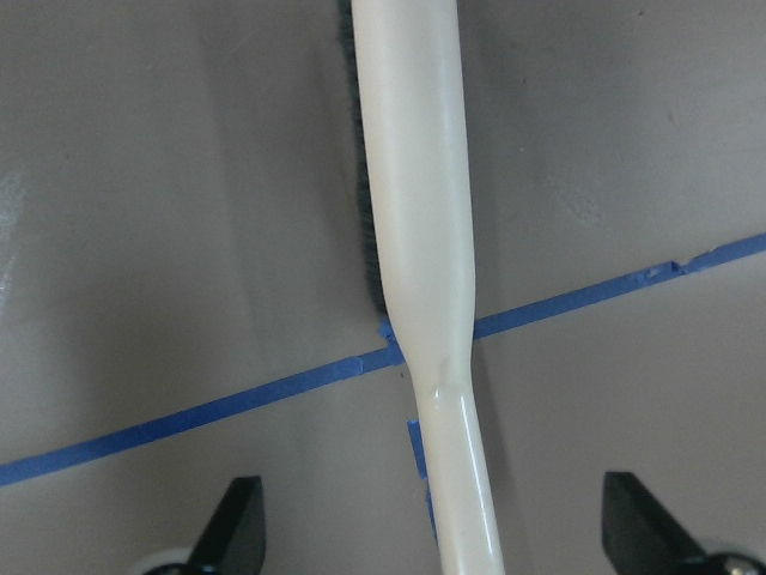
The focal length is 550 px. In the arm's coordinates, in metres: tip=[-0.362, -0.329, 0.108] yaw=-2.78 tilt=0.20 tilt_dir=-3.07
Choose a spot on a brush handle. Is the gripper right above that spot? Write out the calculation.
Brush handle: at (405, 38)
Going straight down, the gripper lands at: (367, 367)
Error right in the picture ≈ 0.007 m
Error up in the picture ≈ 0.137 m
Picture right, in the arm's axes = (cos(yaw), sin(yaw)) = (cos(-2.78), sin(-2.78)) = (-0.935, -0.354)
Picture up, in the arm's axes = (-sin(yaw), cos(yaw)) = (0.354, -0.935)
Move = error right × picture right + error up × picture up = 0.007 × (-0.935, -0.354) + 0.137 × (0.354, -0.935) = (0.042, -0.131) m
New position = tip + move = (-0.362, -0.329) + (0.042, -0.131) = (-0.320, -0.460) m
Distance to move = √(0.042² + (-0.131)²) = 0.138 m
Lined up (within 0.02 m)? 0.138 ≥ 0.02, so no
